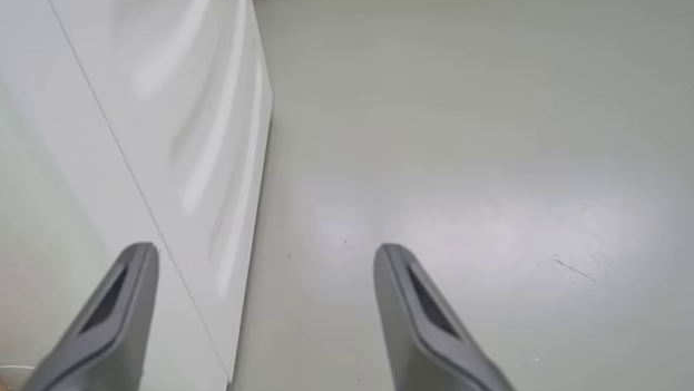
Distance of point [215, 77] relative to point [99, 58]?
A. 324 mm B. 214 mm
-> B
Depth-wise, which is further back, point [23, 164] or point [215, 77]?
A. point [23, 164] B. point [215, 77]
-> B
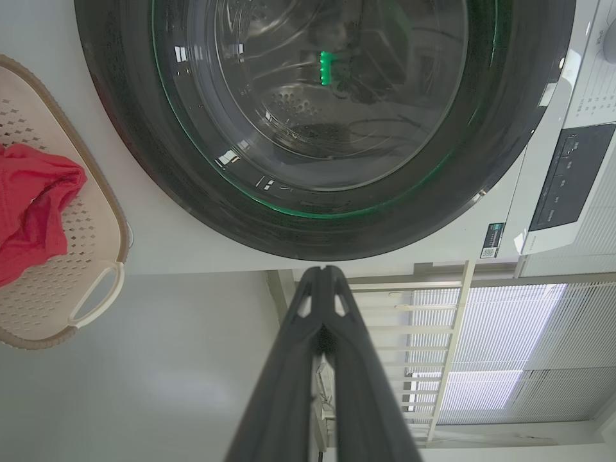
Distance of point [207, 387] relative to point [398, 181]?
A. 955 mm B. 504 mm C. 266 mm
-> A
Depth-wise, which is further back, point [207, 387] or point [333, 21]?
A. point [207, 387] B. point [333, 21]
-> A
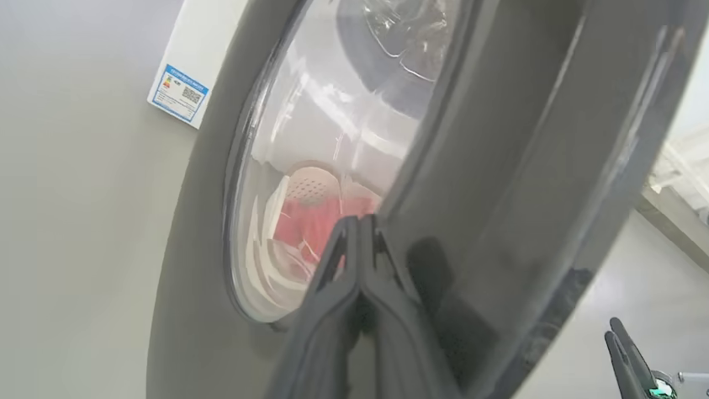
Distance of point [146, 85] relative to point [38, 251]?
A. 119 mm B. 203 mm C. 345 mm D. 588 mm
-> C
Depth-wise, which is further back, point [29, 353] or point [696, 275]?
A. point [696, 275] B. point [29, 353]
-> A
